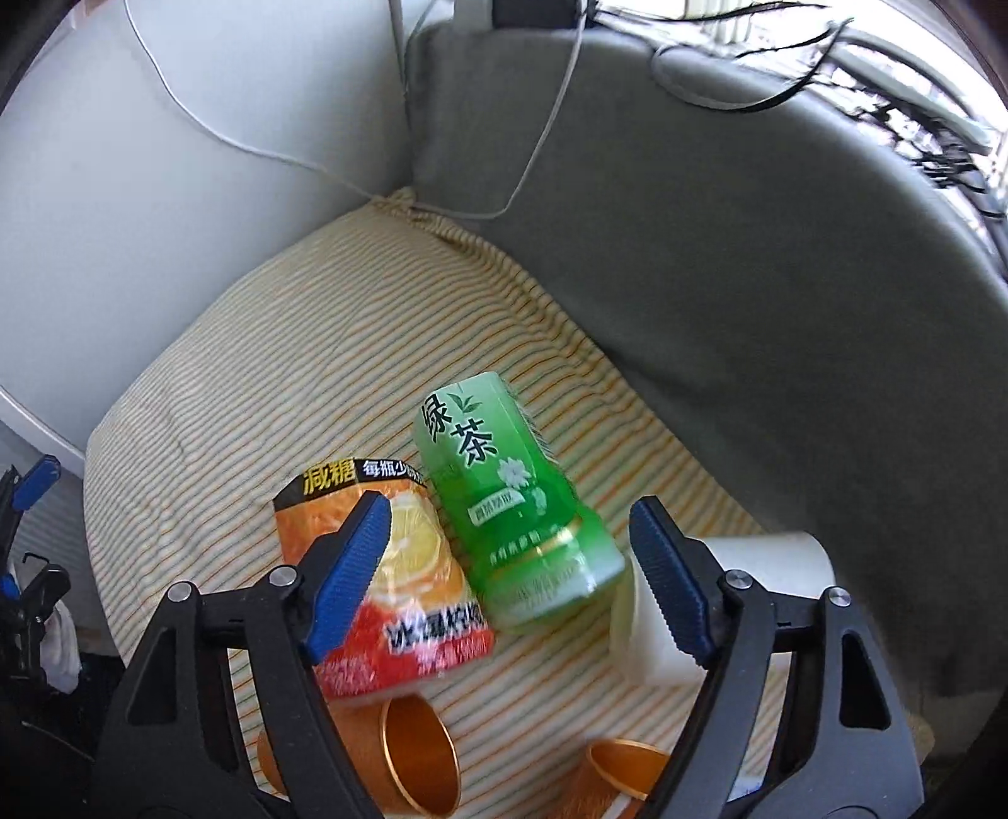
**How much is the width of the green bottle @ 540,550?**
0.051 metres

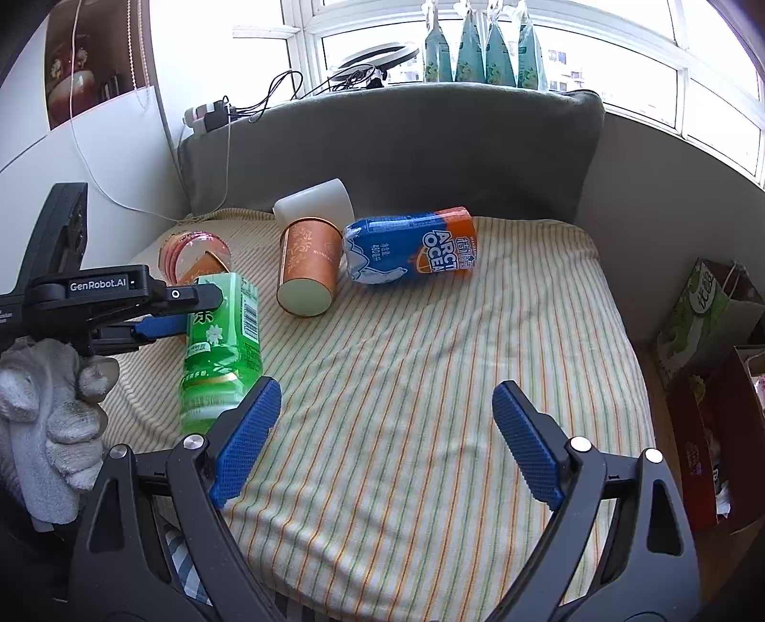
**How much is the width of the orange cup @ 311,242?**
0.053 metres

